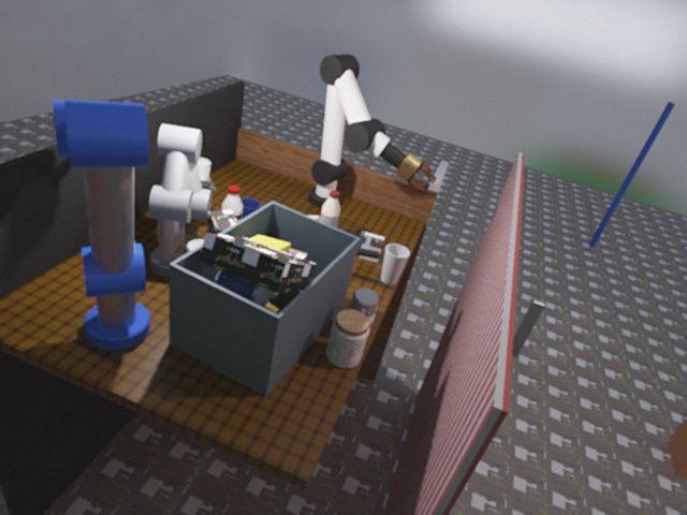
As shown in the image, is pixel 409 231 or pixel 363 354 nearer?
pixel 363 354

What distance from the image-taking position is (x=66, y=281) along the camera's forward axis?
1.202 metres

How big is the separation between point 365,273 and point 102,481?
116.7 cm

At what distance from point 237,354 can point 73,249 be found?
1.954 feet

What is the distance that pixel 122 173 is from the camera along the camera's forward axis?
801 mm

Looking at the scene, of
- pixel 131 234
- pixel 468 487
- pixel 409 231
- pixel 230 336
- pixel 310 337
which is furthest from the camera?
pixel 468 487

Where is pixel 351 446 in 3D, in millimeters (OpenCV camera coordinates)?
(33, 772, 1999)

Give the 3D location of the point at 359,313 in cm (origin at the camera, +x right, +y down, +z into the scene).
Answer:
(3.6, 13.1, 113.8)

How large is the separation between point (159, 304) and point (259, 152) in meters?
0.914

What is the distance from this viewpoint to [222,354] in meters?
1.036

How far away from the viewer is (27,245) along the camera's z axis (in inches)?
44.52

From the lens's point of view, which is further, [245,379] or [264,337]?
[245,379]

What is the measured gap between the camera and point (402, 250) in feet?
4.784

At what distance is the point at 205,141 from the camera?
171.5 centimetres

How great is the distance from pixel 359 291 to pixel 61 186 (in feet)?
2.470

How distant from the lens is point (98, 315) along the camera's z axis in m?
1.052

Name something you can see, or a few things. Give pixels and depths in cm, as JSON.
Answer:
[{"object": "box", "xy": [370, 244], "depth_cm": 152.2}, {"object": "cup", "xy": [394, 263], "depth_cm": 141.4}, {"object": "jar", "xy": [348, 338], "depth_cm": 109.0}]

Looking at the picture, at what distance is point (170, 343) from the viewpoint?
1.103 meters
